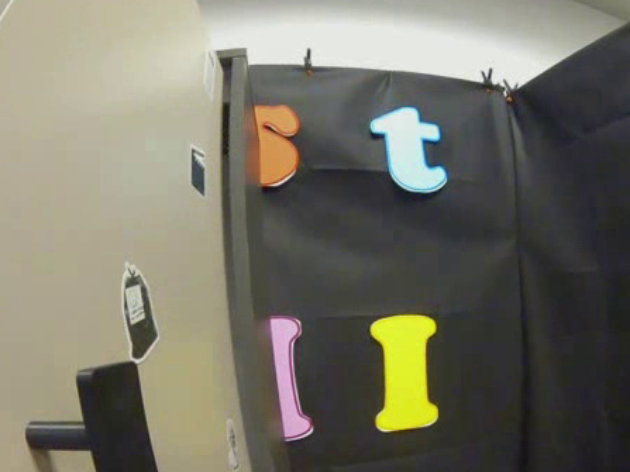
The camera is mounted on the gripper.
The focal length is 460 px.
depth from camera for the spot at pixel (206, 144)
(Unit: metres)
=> 0.434 metres
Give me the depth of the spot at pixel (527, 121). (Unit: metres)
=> 1.154 metres
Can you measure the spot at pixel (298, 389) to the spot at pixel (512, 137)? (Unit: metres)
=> 1.004 metres
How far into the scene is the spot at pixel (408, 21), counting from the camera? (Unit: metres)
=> 1.336 metres
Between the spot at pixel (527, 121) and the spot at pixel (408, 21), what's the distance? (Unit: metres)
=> 0.564 metres
